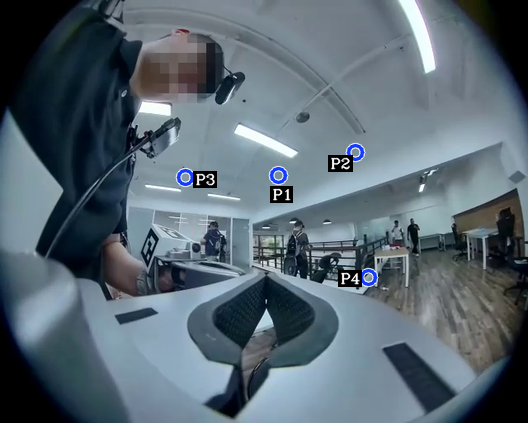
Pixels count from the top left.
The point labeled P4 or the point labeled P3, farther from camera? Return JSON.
{"estimate": "point labeled P3"}
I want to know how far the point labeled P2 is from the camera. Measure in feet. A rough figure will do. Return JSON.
{"estimate_ft": 8}
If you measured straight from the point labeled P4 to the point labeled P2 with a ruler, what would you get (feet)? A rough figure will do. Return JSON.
{"estimate_ft": 10}
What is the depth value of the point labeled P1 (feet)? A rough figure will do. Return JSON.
{"estimate_ft": 15}
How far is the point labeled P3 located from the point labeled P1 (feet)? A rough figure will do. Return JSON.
{"estimate_ft": 12}
